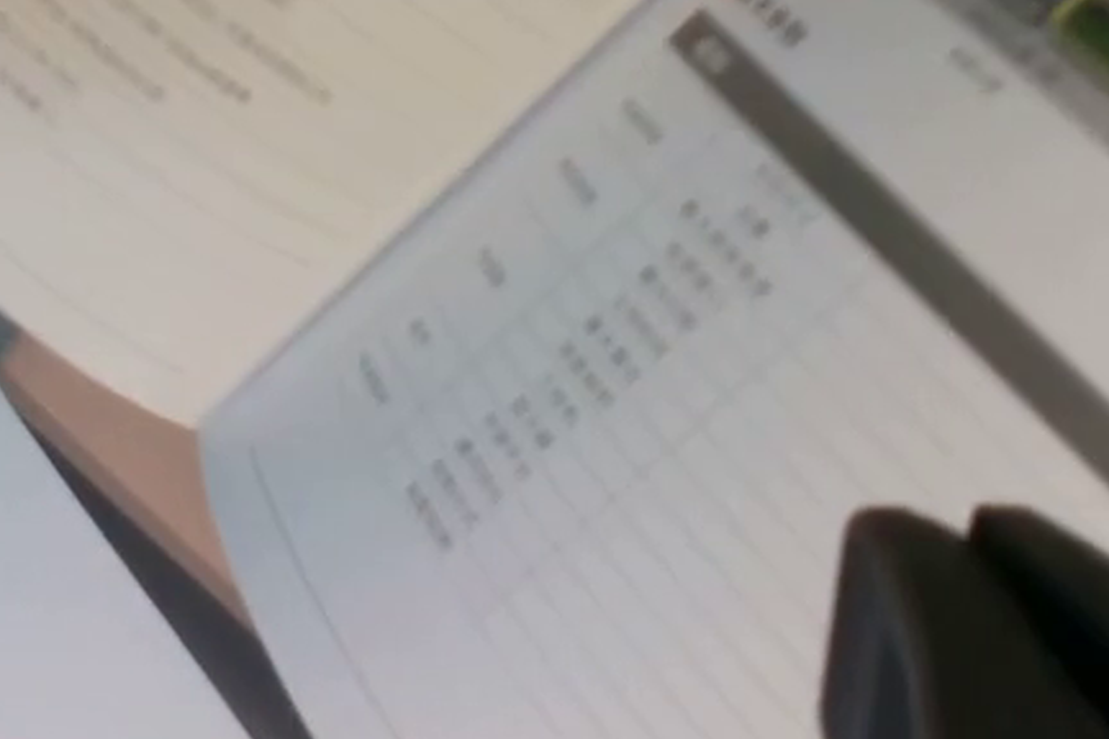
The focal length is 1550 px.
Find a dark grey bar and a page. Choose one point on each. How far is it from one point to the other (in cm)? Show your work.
Dark grey bar: pixel (1033, 365), depth ≈ 20.1 cm
Page: pixel (804, 263), depth ≈ 21.9 cm
Gap across the image ≈ 2.6 cm
Depth gap = 21.9 − 20.1 = 1.8 cm
Straight-line distance = √(gap across the image² + depth gap²) = √(2.6² + 1.8²) = 3.2 cm
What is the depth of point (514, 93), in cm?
25.2
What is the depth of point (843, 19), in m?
0.227
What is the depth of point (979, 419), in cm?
20.3
